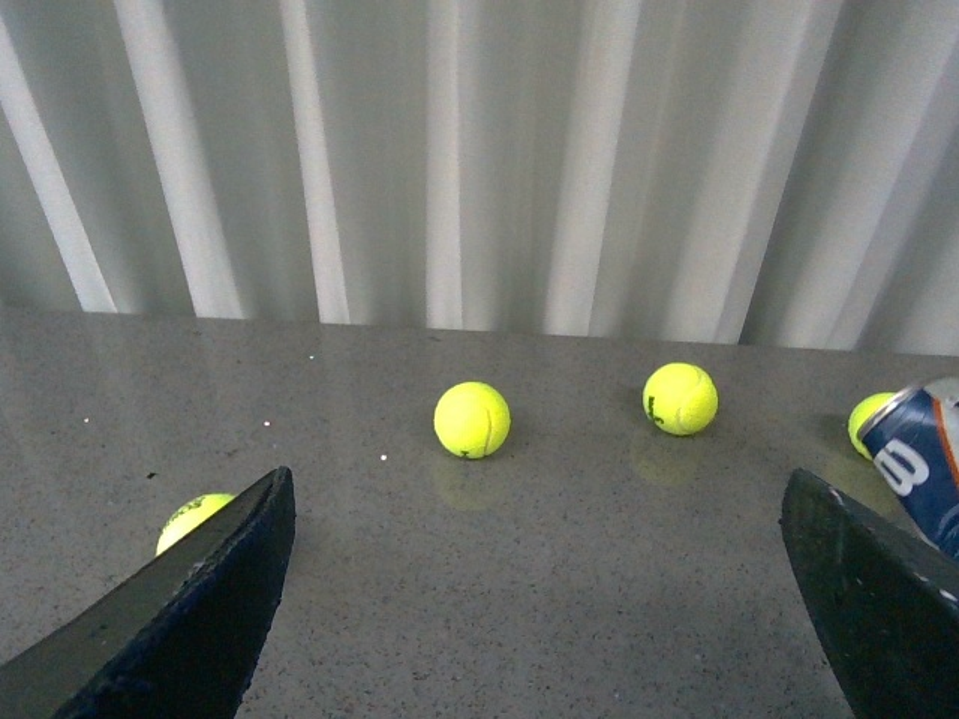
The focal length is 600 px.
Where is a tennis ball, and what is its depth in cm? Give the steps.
Pixel: (471, 420)
Edge pixels: (435, 420), (510, 420)
Span in pixels = 510 − 435 = 75 px
Actual span ≈ 6.5 cm
Distance from the camera = focal length × actual span ÷ span in pixels = 600 × 6.5 ÷ 75 = 52.0 cm
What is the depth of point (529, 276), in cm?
72.9
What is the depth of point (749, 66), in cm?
58.8
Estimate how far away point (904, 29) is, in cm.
56.6
